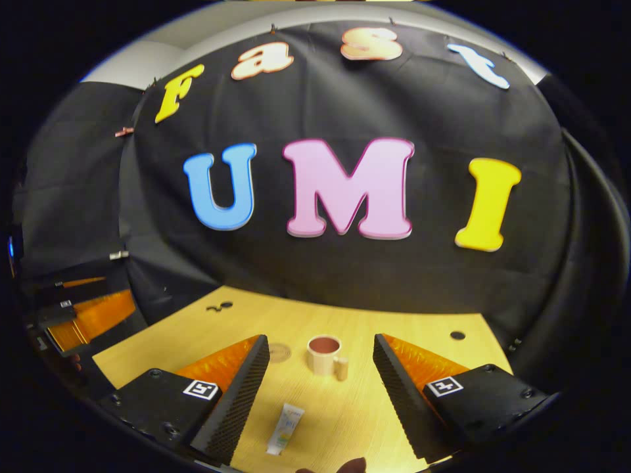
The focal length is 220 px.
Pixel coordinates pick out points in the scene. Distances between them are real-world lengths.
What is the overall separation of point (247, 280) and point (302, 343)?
0.371m

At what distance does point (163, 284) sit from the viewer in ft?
2.686

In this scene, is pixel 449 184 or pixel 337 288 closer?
pixel 449 184

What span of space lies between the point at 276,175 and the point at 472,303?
2.789ft

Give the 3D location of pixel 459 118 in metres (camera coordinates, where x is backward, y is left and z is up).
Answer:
(-0.400, -0.407, 0.386)

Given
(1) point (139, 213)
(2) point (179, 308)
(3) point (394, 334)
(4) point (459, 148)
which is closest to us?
(4) point (459, 148)

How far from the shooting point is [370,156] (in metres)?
0.517

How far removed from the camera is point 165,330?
551mm

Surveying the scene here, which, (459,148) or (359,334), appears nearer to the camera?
(459,148)

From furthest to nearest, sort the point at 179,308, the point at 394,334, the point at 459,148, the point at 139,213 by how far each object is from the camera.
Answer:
1. the point at 179,308
2. the point at 139,213
3. the point at 394,334
4. the point at 459,148

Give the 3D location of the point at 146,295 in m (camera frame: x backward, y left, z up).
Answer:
(-0.766, 0.856, -0.331)

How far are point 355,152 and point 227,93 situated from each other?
499 millimetres

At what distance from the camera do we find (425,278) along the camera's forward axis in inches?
23.74

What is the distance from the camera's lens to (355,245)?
2.033ft

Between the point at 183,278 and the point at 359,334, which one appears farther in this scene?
the point at 183,278

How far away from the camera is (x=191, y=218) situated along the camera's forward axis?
0.721 metres

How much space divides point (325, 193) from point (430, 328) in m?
0.628

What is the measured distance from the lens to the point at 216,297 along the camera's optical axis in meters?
0.866

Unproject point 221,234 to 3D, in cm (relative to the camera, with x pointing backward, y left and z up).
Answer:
(-72.6, 34.9, 1.1)

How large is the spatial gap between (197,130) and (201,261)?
60.2 centimetres

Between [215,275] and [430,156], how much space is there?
0.940m

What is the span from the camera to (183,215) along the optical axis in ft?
2.378

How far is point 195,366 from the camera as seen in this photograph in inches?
3.26
